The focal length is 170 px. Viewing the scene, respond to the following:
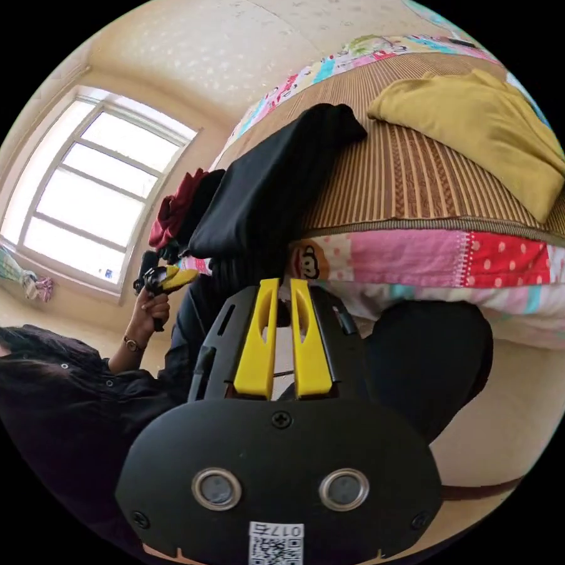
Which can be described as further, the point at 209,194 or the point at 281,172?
the point at 209,194

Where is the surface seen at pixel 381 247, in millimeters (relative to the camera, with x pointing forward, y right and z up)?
(202, 127, 45)

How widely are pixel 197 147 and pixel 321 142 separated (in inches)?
89.67

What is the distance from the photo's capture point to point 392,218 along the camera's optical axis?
19.1cm

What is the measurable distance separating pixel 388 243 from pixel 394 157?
6.38 inches

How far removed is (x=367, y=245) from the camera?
0.704 ft

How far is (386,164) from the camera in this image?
21.6cm

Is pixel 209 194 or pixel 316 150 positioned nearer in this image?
pixel 316 150

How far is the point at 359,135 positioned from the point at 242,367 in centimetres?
41.5

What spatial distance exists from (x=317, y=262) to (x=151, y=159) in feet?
8.37

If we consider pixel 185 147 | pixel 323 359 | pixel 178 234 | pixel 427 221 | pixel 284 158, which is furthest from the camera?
pixel 185 147

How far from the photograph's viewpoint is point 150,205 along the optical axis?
59.47 inches

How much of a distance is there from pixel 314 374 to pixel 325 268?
0.22m

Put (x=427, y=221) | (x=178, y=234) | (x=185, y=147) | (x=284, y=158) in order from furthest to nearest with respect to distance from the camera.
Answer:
(x=185, y=147) > (x=178, y=234) > (x=284, y=158) > (x=427, y=221)

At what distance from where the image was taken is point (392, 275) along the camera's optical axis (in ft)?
0.67

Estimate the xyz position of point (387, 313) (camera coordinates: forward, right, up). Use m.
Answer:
(0.253, 0.171, -0.050)

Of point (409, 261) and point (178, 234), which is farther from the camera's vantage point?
point (178, 234)

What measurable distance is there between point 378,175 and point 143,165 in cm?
247.9

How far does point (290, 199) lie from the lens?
10.51 inches

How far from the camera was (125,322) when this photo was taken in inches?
58.40

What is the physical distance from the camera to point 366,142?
0.26 m

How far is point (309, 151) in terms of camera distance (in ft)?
0.85

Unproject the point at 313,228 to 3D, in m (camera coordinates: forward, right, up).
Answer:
(0.280, 0.052, 0.090)
